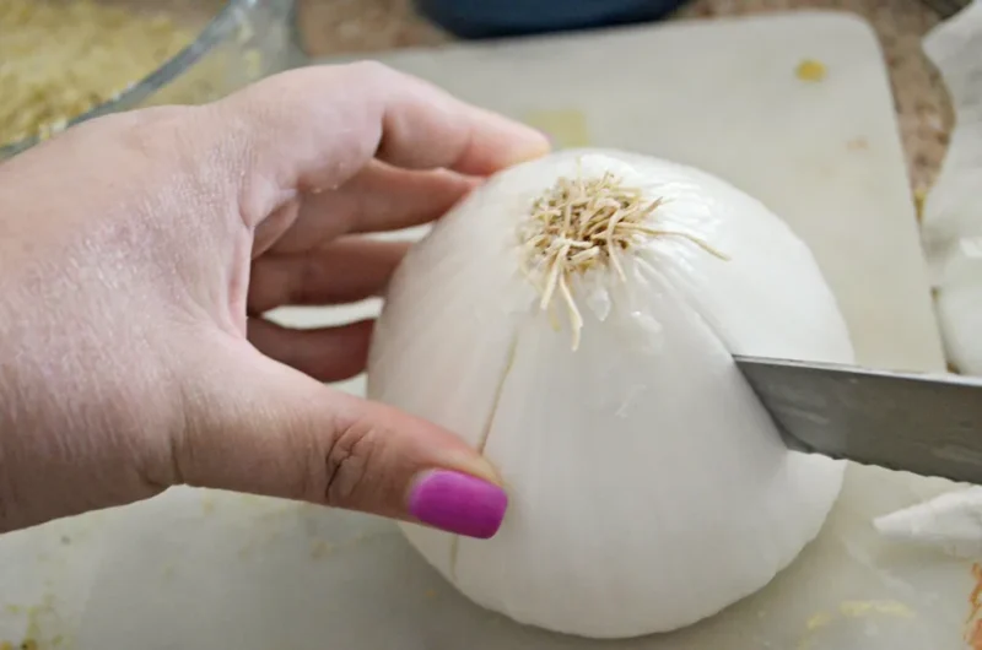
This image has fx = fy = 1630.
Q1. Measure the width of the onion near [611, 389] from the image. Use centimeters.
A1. I'd put it at 9.3 cm.

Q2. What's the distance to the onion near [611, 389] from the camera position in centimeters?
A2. Maybe 30.5 cm.

